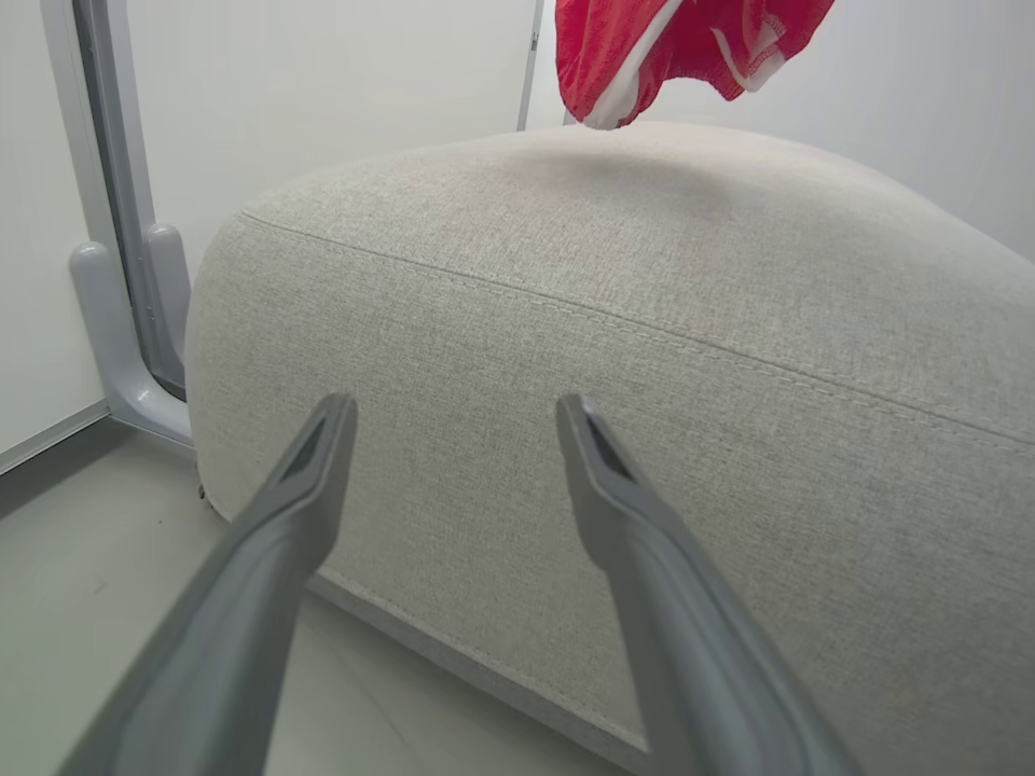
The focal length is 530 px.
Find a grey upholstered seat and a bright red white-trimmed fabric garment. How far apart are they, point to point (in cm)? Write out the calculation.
Grey upholstered seat: pixel (883, 407), depth: about 19.2 cm
Bright red white-trimmed fabric garment: pixel (633, 44), depth: about 27.7 cm
Difference in the image plane: about 20.0 cm
Depth difference = 27.7 - 19.2 = 8.5 cm
Distance = sqrt(difference in the image plane^2 + depth difference^2) = sqrt(20.0^2 + 8.5^2) = 21.7 cm
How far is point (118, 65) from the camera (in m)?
0.462
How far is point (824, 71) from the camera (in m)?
0.947
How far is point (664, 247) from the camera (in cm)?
25.2
